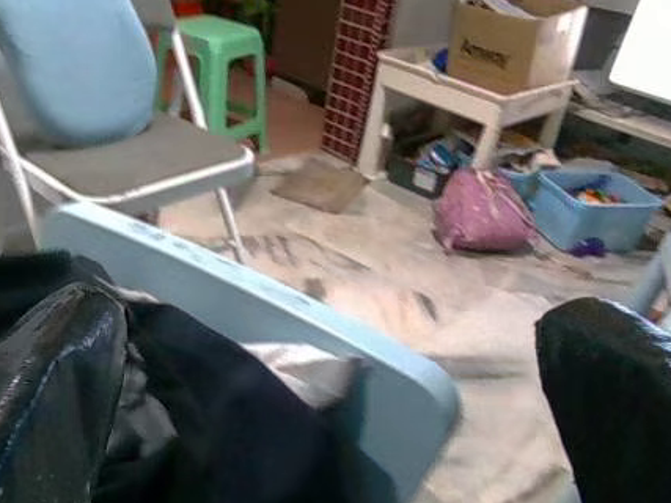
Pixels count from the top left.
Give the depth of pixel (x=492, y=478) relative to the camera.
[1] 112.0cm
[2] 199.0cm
1
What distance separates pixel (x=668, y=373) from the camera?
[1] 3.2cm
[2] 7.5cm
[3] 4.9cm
2
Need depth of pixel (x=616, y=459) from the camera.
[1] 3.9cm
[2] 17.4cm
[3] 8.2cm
3
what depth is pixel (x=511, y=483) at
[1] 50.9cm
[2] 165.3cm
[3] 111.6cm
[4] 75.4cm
3
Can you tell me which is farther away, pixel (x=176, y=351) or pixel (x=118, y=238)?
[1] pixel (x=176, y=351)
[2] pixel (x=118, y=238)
2
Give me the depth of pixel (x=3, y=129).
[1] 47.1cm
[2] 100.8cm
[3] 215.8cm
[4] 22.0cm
2
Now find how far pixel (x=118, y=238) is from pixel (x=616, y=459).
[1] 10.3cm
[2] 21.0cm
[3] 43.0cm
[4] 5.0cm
3
